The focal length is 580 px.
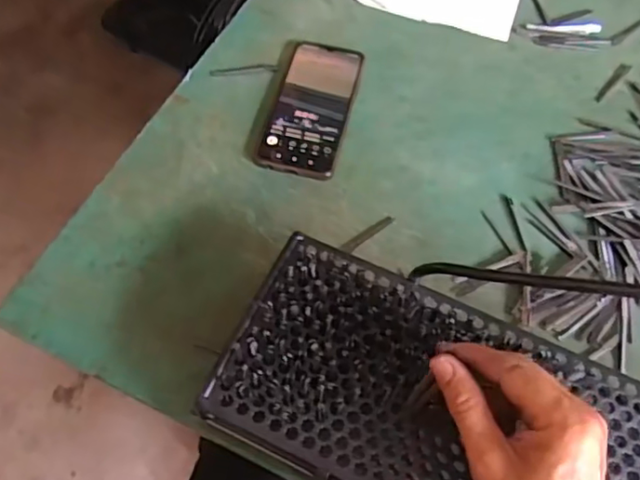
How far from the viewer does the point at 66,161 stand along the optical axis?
132.9 cm

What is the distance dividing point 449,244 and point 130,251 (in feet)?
0.91

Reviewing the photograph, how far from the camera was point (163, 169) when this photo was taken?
54.3cm

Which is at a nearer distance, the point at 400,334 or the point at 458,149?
the point at 400,334

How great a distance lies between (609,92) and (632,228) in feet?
0.57

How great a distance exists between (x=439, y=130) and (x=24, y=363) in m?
0.90

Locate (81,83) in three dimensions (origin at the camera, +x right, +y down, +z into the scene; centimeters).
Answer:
(-56.6, -37.2, 137.9)

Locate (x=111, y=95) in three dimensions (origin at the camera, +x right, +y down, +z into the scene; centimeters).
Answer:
(-48.9, -33.8, 136.1)

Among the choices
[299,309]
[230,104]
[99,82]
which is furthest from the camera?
[99,82]

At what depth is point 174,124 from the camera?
22.52 inches

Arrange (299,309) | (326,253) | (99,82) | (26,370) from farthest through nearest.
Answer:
(99,82)
(26,370)
(326,253)
(299,309)

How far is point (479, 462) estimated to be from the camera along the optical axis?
0.963 feet

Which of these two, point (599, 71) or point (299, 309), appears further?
point (599, 71)

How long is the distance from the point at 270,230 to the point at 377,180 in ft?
0.37

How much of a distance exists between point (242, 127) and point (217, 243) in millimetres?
136

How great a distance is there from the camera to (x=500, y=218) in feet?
1.72

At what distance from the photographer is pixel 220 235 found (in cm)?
50.8

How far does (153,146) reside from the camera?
55.4 centimetres

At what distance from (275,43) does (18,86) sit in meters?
1.02

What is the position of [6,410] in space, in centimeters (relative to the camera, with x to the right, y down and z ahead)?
(-56.6, 30.8, 104.9)

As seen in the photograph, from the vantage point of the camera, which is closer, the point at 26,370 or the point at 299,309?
the point at 299,309

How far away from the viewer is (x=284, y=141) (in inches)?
21.79

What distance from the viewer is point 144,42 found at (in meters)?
1.38
